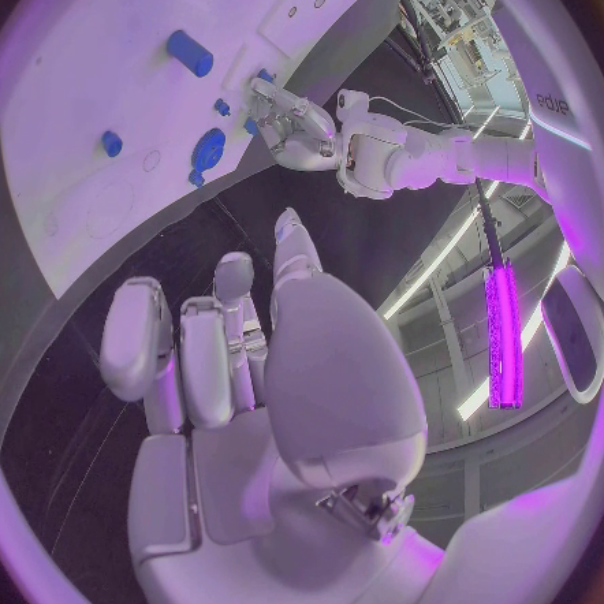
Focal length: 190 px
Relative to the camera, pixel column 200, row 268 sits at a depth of twenty-eight inches.
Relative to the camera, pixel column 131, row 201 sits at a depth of six inches.
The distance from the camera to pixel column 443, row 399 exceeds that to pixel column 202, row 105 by seventy-nine inches.
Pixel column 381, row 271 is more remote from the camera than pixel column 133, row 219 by forty-three inches.
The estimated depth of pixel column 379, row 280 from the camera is fifty-one inches.
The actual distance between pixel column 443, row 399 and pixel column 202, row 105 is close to one hundred thirty inches.
